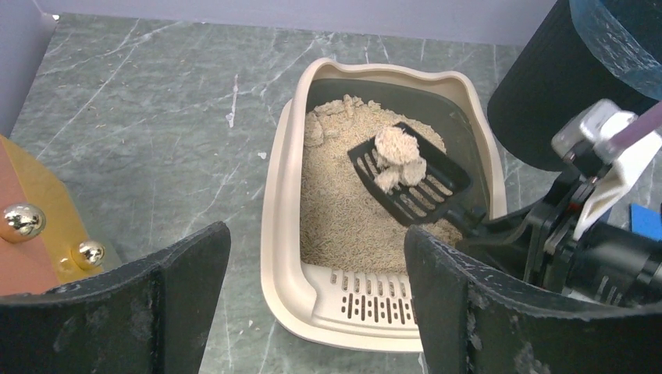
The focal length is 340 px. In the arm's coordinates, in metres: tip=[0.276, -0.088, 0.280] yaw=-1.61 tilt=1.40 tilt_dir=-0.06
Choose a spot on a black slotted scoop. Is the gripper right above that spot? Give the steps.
Black slotted scoop: at (417, 204)
Spot straight below the gripper: (290, 306)
Error right in the picture ≈ 0.127 m
Error up in the picture ≈ 0.106 m
Picture right, in the arm's axes = (cos(yaw), sin(yaw)) = (cos(-1.61), sin(-1.61)) = (-0.039, -0.999)
Picture up, in the arm's axes = (-sin(yaw), cos(yaw)) = (0.999, -0.039)
Move = error right × picture right + error up × picture up = 0.127 × (-0.039, -0.999) + 0.106 × (0.999, -0.039) = (0.101, -0.131) m
New position = tip + move = (0.276, -0.088) + (0.101, -0.131) = (0.377, -0.219) m
Distance to move = √(0.101² + (-0.131)²) = 0.165 m
Lined up (within 0.02 m)? 0.165 ≥ 0.02, so no
